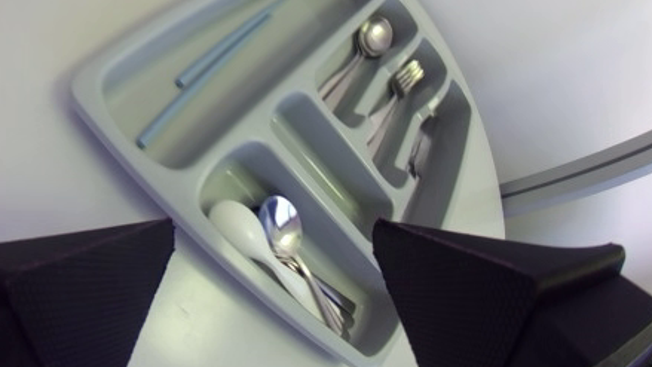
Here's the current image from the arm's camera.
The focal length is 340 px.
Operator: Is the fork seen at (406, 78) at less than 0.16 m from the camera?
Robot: Nope
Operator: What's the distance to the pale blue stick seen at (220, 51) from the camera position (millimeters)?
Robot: 230 mm
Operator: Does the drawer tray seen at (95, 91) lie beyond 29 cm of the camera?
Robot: Nope
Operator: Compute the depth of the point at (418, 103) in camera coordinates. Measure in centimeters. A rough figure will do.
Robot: 38 cm
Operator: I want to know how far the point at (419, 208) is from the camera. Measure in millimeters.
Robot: 342 mm
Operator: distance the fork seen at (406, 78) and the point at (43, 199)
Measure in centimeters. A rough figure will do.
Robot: 39 cm
